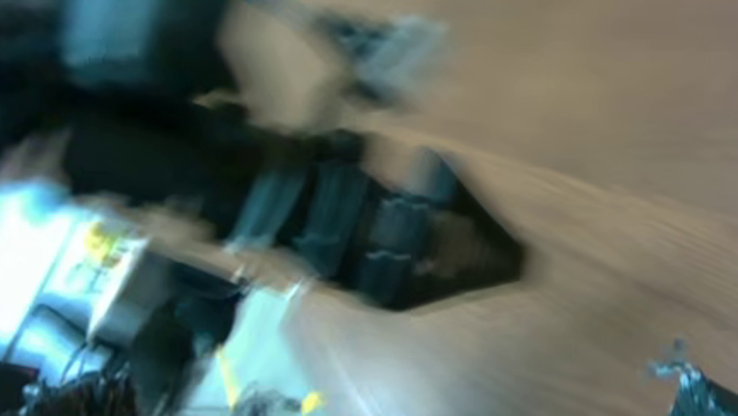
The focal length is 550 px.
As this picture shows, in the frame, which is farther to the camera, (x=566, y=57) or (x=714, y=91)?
(x=566, y=57)

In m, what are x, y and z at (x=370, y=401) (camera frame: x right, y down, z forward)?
(0.004, 0.248, 0.715)

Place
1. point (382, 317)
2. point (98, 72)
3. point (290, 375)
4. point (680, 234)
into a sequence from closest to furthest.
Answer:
point (98, 72) → point (680, 234) → point (382, 317) → point (290, 375)

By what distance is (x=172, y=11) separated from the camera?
187 mm

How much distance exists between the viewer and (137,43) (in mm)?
193

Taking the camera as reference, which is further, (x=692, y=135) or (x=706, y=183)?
(x=692, y=135)

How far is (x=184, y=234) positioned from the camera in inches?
9.70

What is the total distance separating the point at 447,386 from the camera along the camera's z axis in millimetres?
613

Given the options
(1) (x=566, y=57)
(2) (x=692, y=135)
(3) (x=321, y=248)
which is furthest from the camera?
(1) (x=566, y=57)

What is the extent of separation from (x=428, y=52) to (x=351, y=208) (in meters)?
0.087

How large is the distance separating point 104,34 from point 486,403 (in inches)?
19.37

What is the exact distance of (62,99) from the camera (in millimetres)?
216

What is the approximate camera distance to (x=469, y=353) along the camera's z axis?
60.7 centimetres

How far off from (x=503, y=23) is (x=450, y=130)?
0.656ft

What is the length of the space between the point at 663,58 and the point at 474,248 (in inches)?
18.18

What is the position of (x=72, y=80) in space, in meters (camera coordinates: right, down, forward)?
(-0.110, -0.047, 0.212)

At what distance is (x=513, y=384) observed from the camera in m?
0.538

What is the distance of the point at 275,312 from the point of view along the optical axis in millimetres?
1090

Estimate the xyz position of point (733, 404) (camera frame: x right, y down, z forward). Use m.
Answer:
(0.053, 0.029, 0.077)

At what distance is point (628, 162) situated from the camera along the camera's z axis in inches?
21.40

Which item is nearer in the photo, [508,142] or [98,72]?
[98,72]

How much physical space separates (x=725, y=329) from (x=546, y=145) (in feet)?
1.035

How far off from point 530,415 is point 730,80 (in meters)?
0.361
